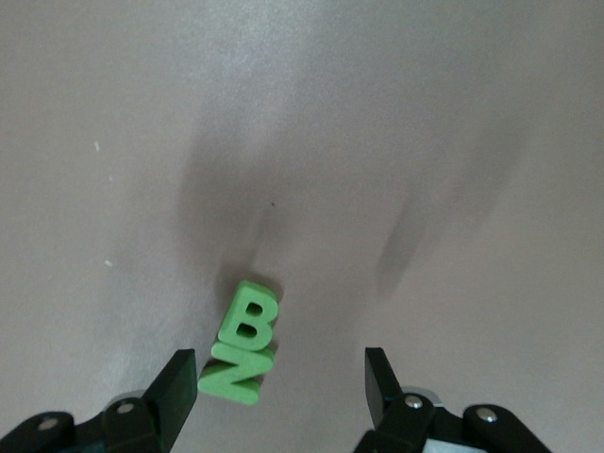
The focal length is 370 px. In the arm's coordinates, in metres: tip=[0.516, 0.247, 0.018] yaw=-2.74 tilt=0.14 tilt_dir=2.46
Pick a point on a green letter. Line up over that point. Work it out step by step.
Green letter: pixel (231, 382)
Where the gripper would land: (279, 333)
Error right in the image ≈ -0.024 m
Error up in the image ≈ -0.021 m
Image right, in the arm's axes = (cos(yaw), sin(yaw)) = (cos(-2.74), sin(-2.74)) = (-0.920, -0.391)
Image up, in the arm's axes = (-sin(yaw), cos(yaw)) = (0.391, -0.920)
Move = error right · image right + error up · image up = -0.024 · (-0.920, -0.391) + (-0.021) · (0.391, -0.920) = (0.014, 0.029) m
Goal = tip + move = (0.516, 0.247) + (0.014, 0.029) = (0.530, 0.276) m
Distance to move = √(0.014² + 0.029²) = 0.032 m
Already lined up (within 0.02 m)? 0.032 ≥ 0.02, so no
